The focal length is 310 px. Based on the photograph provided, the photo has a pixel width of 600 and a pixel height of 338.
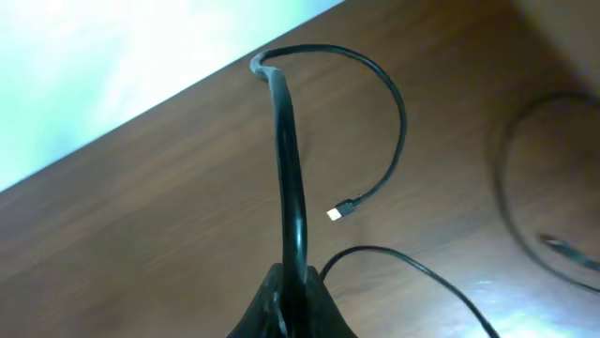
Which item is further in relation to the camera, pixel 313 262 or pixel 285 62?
pixel 285 62

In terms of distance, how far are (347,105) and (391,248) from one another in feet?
0.74

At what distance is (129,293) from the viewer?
0.47 m

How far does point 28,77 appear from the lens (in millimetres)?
371

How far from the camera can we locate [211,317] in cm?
44.3

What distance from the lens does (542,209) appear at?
0.42m

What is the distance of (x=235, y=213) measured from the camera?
0.47 m

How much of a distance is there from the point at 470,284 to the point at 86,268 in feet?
1.89

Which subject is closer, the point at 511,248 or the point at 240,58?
the point at 511,248

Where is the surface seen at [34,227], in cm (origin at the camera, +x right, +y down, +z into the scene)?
(-44.3, 9.9, 50.7)

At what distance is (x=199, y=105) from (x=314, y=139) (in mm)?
206

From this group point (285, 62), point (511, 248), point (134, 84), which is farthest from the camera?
point (285, 62)

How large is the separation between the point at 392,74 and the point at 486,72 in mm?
141

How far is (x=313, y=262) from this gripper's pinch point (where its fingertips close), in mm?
362

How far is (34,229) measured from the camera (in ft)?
1.66

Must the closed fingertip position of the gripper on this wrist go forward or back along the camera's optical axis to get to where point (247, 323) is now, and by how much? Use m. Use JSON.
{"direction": "back", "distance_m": 0.035}

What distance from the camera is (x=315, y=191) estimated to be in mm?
462

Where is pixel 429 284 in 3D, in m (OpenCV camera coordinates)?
(0.182, 0.160, 0.416)

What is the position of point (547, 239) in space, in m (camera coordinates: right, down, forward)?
(0.341, 0.097, 0.410)

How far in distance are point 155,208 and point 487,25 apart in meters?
0.61

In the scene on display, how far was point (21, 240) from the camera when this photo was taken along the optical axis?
505 millimetres

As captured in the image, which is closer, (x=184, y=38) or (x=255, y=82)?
(x=184, y=38)

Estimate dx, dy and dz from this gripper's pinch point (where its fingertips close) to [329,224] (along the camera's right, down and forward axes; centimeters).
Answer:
(4.8, 4.8, 35.4)

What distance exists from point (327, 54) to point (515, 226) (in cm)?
37.8

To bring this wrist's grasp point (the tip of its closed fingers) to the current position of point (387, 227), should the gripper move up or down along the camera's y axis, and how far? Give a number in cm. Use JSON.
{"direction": "down", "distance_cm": 5.0}

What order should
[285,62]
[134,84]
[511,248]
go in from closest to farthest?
[511,248] → [134,84] → [285,62]

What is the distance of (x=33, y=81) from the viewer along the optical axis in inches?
14.85
